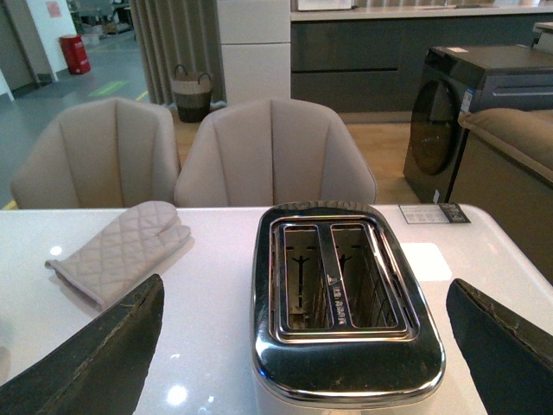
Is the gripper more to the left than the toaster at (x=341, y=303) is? Yes.
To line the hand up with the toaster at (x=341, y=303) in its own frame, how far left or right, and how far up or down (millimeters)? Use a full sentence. The sideways and vertical offset from the gripper's axis to the toaster at (x=341, y=303) is 49 mm to the right and 150 mm down.
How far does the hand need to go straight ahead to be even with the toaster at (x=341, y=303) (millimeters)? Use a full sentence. The fingertips would draw even with the toaster at (x=341, y=303) after a forward move of 144 mm.
